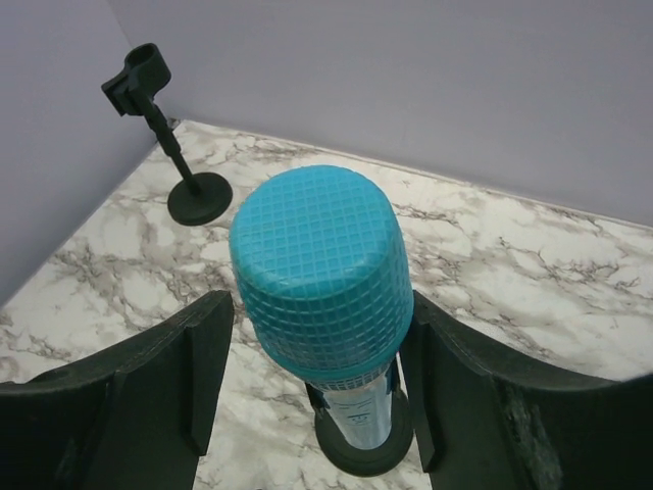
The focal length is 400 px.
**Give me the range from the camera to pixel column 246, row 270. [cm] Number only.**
8.0

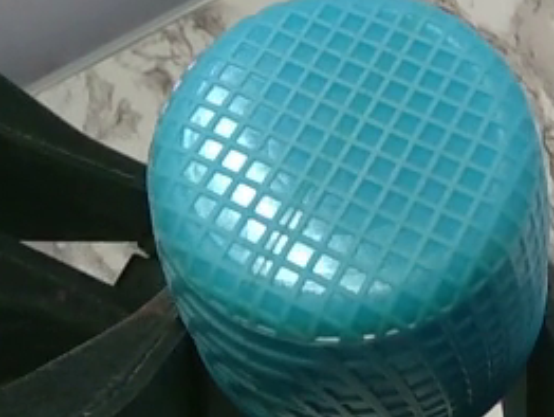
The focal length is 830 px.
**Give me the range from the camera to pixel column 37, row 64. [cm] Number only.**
65.3

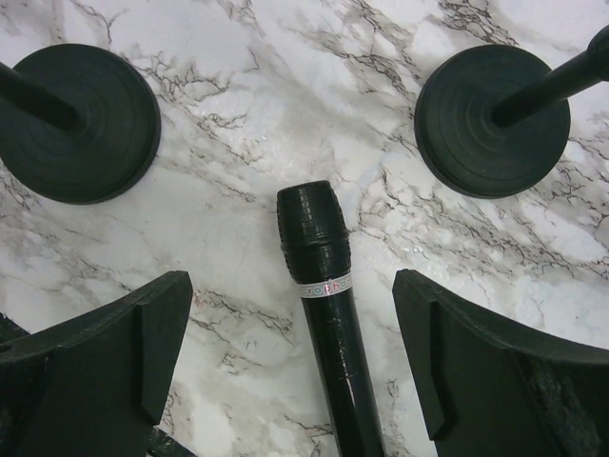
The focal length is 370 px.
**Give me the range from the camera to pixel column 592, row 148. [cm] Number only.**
27.7

